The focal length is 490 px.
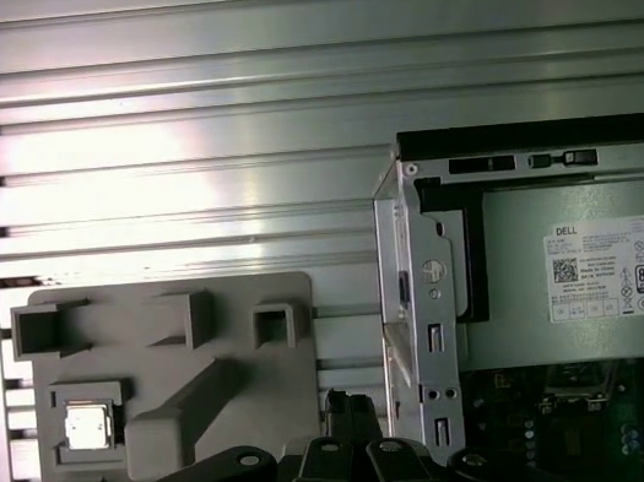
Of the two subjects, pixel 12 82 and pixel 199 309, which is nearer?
pixel 199 309

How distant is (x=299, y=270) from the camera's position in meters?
0.369

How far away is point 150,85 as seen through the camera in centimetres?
37.8

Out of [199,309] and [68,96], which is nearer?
[199,309]

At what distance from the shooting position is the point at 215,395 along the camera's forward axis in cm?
31.3

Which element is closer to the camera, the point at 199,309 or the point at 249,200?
the point at 199,309

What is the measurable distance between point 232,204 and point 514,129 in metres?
0.229

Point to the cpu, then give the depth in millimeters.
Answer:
(86, 424), 354 millimeters

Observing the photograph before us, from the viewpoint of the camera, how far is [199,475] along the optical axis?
97 mm

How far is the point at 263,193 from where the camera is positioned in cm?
37.1

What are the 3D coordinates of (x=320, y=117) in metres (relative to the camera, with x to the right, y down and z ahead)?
(-0.001, -0.093, 0.370)

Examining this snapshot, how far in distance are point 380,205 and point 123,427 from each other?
25.8 cm

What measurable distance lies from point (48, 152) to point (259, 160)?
6.55 inches

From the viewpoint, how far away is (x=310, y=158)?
370mm

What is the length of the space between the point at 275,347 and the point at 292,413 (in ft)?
0.170

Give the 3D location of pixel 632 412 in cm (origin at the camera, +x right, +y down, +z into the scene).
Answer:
(22.3, 12.3, 33.8)

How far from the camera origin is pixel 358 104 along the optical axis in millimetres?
368

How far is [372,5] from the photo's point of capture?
1.210 ft
